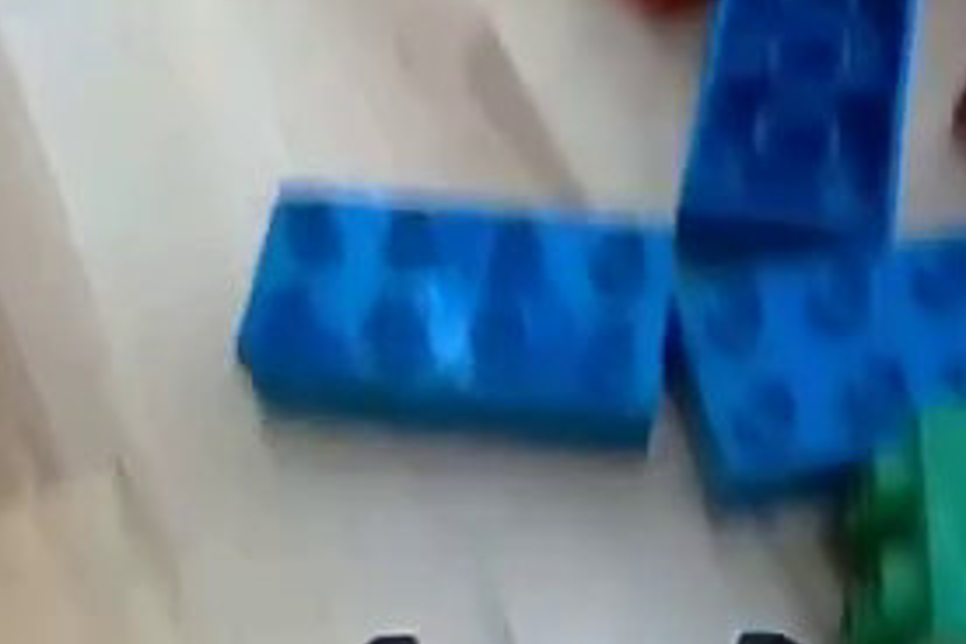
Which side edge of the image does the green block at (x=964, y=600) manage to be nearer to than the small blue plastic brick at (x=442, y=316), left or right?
Right.
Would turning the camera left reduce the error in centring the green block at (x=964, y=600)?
No.
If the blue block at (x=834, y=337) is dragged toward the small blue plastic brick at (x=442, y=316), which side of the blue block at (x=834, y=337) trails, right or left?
Right.
